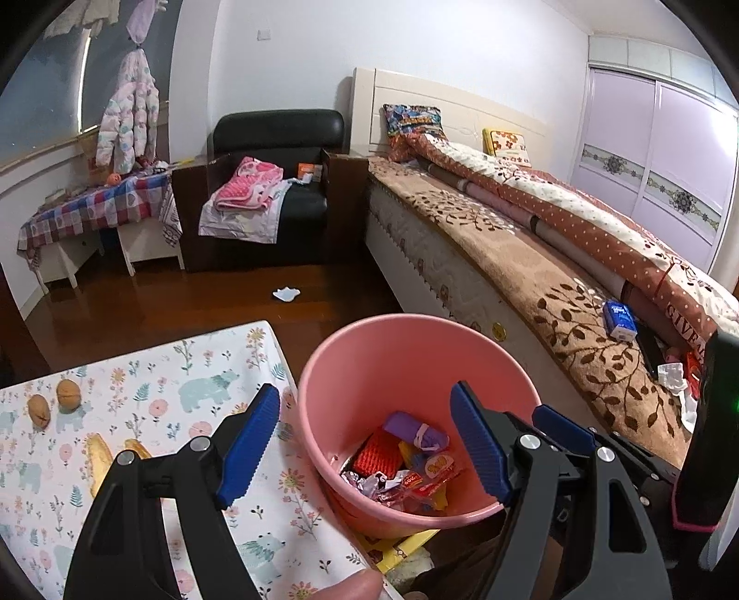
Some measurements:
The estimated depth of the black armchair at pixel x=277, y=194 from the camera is 116.7 cm.
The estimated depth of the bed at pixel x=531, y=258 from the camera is 54.6 cm.
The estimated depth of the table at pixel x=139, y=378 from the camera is 23.0 cm.
